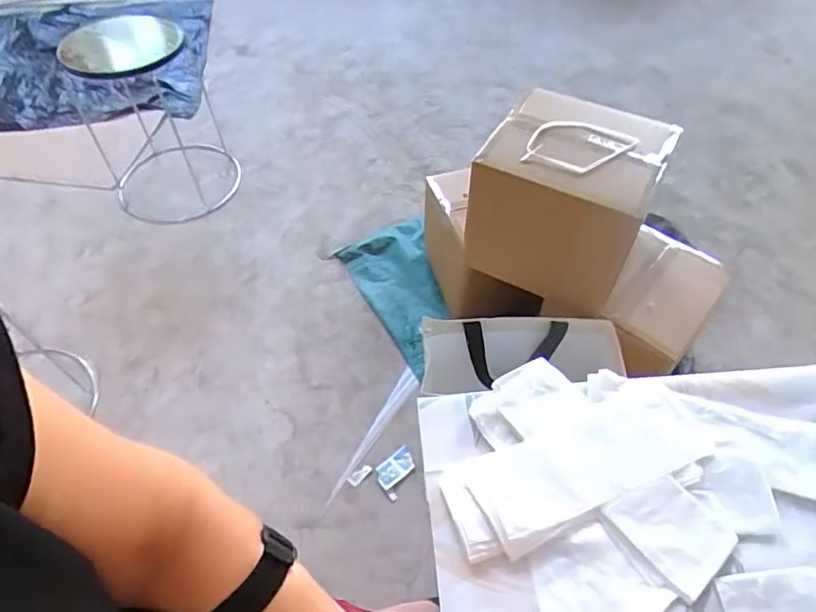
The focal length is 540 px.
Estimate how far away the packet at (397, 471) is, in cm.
110.7
